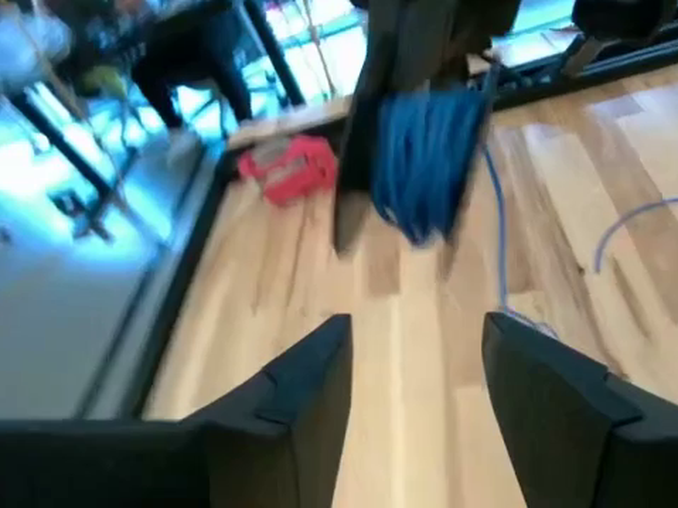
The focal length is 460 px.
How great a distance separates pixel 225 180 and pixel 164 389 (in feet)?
1.179

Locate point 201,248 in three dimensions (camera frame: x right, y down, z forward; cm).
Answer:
(-18.9, -0.8, 65.1)

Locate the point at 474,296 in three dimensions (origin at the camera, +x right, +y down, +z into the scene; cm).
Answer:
(12.9, 4.0, 42.7)

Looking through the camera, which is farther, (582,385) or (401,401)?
(401,401)

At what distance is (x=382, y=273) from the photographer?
0.492 m

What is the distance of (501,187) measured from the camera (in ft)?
1.673

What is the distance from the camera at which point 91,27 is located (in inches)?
82.23

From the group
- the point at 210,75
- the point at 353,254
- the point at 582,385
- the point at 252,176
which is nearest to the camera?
the point at 582,385

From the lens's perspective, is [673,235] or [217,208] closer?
[673,235]

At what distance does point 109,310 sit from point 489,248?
2.094 metres

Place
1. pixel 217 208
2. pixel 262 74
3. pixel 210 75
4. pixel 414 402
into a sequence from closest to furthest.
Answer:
pixel 414 402 < pixel 217 208 < pixel 210 75 < pixel 262 74

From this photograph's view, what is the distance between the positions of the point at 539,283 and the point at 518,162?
18.3cm

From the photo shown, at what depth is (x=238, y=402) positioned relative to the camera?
6.6 cm

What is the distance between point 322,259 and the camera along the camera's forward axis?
1.783 ft

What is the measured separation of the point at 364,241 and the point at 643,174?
0.302m

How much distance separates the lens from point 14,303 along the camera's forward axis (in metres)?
2.538

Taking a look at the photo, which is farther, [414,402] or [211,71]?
[211,71]

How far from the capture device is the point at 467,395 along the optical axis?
0.366 metres

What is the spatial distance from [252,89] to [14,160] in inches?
93.94

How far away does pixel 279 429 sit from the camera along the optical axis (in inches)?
2.27

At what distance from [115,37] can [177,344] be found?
6.102 ft

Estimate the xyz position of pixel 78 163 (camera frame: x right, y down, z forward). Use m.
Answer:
(-1.595, -0.556, 2.926)

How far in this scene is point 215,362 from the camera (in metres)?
0.500
